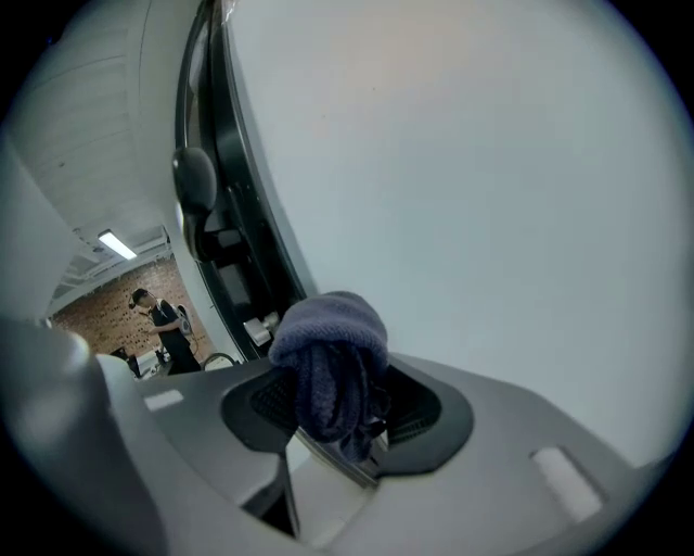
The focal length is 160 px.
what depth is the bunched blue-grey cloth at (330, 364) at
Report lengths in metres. Close to 0.081m.
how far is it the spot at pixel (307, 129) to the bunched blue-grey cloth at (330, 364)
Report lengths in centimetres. Close to 13.4cm.
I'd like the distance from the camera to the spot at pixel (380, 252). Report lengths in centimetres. About 8.0cm from the camera.
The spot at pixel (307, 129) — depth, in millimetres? Depth: 76mm.
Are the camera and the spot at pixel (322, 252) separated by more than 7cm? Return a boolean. True
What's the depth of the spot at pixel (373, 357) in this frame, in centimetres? It's 8.2cm away.
